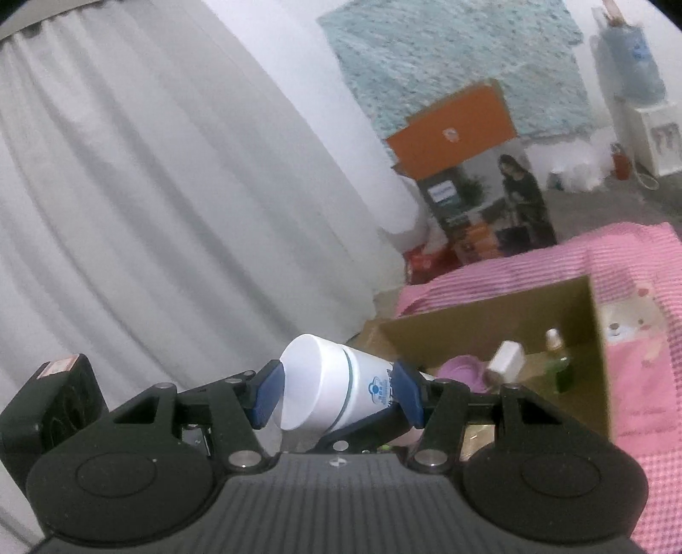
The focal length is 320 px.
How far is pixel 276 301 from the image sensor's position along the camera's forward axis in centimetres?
133.1

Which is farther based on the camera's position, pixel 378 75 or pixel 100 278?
pixel 378 75

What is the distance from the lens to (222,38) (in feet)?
3.354

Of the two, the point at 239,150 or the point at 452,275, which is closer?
the point at 452,275

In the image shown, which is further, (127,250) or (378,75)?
(378,75)

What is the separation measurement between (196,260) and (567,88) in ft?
6.100

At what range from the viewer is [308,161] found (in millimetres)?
1360

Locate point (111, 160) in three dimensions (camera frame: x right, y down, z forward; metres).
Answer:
(-0.852, -0.487, 0.887)

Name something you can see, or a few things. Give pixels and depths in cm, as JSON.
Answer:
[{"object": "cardboard box", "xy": [511, 315], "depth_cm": 33.7}]

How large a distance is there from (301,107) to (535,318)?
1.308 meters

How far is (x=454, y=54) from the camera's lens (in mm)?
1168

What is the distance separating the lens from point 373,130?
163.7cm

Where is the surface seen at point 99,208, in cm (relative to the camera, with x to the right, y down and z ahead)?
(-85.6, -29.4, 86.8)

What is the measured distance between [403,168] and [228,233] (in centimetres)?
71.6

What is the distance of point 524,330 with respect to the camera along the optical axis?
34.1 cm

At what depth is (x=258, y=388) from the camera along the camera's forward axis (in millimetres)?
102

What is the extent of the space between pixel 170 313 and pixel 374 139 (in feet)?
4.462

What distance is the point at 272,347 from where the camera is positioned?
131.2 cm
